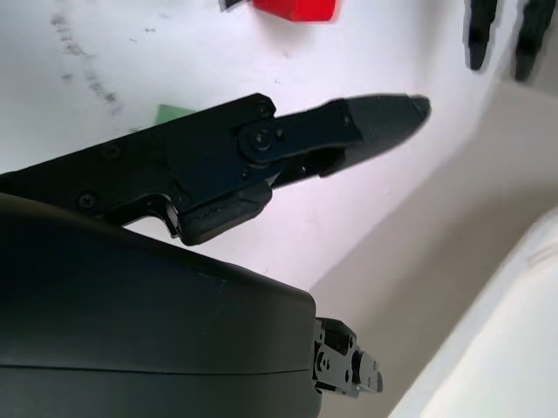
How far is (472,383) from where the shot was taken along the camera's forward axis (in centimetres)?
82.2

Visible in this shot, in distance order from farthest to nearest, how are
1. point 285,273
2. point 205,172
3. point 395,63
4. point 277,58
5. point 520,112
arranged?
point 520,112
point 285,273
point 395,63
point 277,58
point 205,172

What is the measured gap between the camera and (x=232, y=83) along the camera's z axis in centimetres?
30.1

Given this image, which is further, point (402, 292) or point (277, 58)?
point (402, 292)

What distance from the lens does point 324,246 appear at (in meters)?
0.675

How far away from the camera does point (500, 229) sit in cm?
106.0

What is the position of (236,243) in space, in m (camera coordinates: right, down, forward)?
(-0.066, 0.045, 0.456)

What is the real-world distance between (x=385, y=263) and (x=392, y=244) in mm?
62

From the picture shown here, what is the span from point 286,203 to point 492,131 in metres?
0.959

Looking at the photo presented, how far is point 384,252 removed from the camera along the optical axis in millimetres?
1021

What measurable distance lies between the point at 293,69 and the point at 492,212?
3.324ft

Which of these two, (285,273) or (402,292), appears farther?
(402,292)

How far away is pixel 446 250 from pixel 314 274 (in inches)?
21.33

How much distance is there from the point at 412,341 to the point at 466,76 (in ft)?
2.163

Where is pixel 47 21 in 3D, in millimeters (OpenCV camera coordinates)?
(-132, -105, 188)

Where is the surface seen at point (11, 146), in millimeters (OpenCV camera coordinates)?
(-170, -39, 210)

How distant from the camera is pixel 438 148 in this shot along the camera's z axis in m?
0.809

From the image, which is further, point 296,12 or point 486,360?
point 486,360

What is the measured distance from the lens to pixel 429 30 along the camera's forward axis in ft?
1.554

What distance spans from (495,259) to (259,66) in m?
0.990

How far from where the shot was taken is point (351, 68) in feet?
1.333

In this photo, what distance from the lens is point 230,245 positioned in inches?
17.62

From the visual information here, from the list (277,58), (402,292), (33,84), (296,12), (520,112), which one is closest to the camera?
(33,84)
